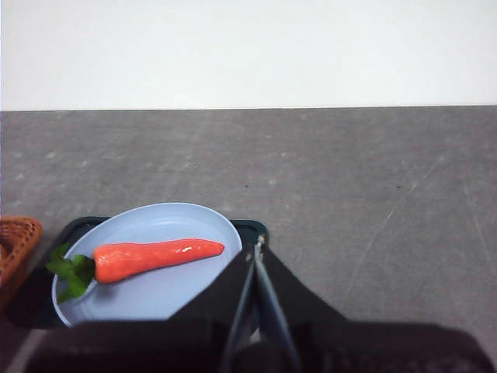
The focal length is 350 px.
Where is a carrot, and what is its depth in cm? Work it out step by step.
Pixel: (155, 259)
Endpoints: (94, 265), (223, 245)
Span in pixels = √((223 − 94)² + (265 − 245)²) = 131 px
Actual span ≈ 13.7 cm
Depth = focal length × actual span / span in pixels = 350 × 13.7 / 131 = 36.6 cm
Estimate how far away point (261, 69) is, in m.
0.72
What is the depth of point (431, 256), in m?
0.41
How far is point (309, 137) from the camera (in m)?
0.66
